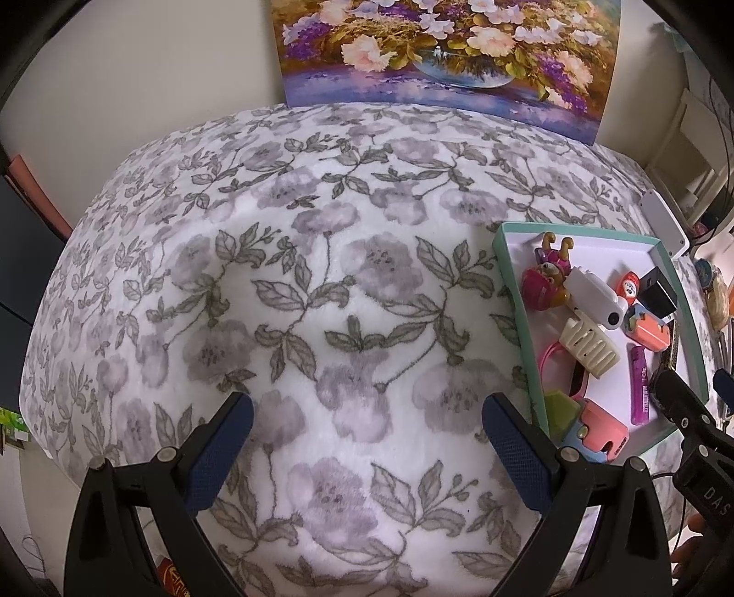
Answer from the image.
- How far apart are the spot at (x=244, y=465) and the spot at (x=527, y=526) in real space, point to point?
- Somewhere around 23.0 centimetres.
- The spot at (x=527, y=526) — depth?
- Its depth is about 14.8 centimetres.
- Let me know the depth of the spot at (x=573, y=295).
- 16.7 centimetres.
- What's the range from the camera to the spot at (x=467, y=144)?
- Looks like 32.0 centimetres.
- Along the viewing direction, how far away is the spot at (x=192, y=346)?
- Close to 22.7 centimetres.
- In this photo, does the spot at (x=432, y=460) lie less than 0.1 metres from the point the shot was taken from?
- no
